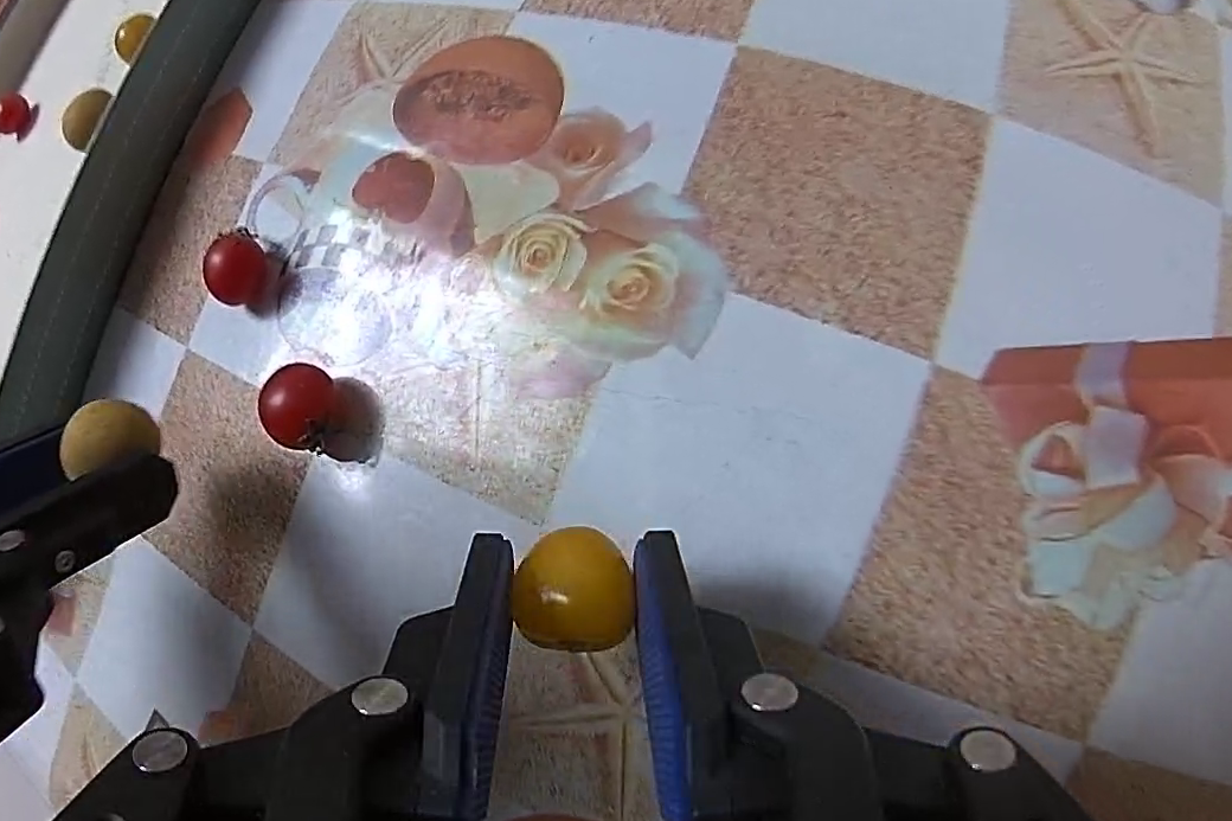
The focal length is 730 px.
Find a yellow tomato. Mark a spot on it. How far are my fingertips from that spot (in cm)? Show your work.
Where the fingertips would meet: at (574, 575), depth: about 12.9 cm
Yellow tomato: at (573, 587), depth: about 11.2 cm
Ahead = object depth - fingertip depth = 11.2 - 12.9 = -1.7 cm
Right of the fingertips: about 0.0 cm
Down from the fingertips: about -0.3 cm
Total distance = sqrt(ahead^2 + right^2 + down^2) = sqrt((-1.7)^2 + 0.0^2 + (-0.3)^2) = 1.7 cm
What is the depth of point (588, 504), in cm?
15.7
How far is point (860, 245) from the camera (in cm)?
14.9
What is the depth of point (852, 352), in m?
0.145
